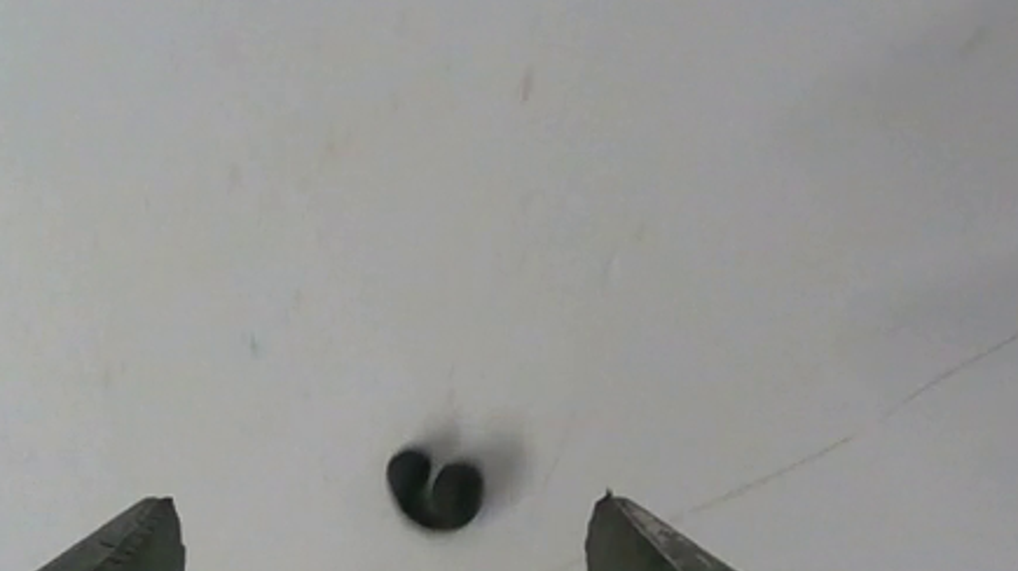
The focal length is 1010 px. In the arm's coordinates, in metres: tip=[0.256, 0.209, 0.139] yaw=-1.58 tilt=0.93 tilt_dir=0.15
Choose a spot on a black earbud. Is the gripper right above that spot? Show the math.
Black earbud: at (438, 504)
Where the gripper would land: (475, 484)
Gap right in the picture ≈ -0.010 m
Gap up in the picture ≈ -0.005 m
Picture right, in the arm's axes = (cos(yaw), sin(yaw)) = (cos(-1.58), sin(-1.58)) = (-0.009, -1.000)
Picture up, in the arm's axes = (-sin(yaw), cos(yaw)) = (1.000, -0.009)
Move = gap right × picture right + gap up × picture up = -0.010 × (-0.009, -1.000) + (-0.005) × (1.000, -0.009) = (-0.005, 0.010) m
New position = tip + move = (0.256, 0.209) + (-0.005, 0.010) = (0.251, 0.219) m
Length of the move = √((-0.005)² + 0.010²) = 0.011 m
Lined up (within 0.02 m)? 0.011 < 0.02, so yes
